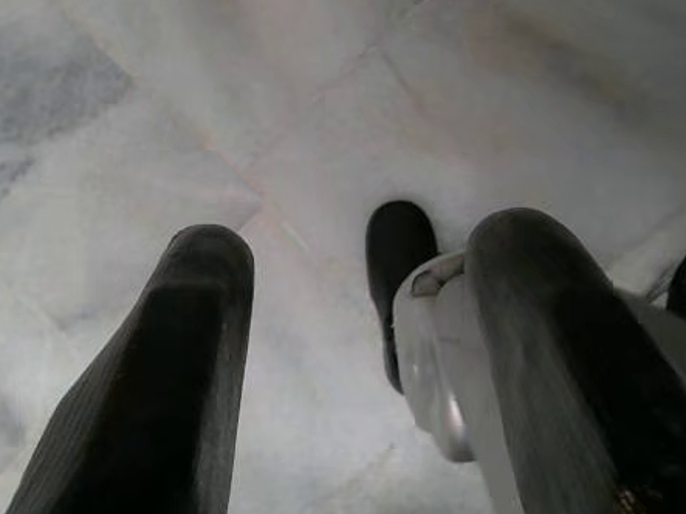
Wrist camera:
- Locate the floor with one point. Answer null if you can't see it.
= [54, 39]
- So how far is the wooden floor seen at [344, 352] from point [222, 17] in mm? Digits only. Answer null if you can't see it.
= null
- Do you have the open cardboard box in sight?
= No.
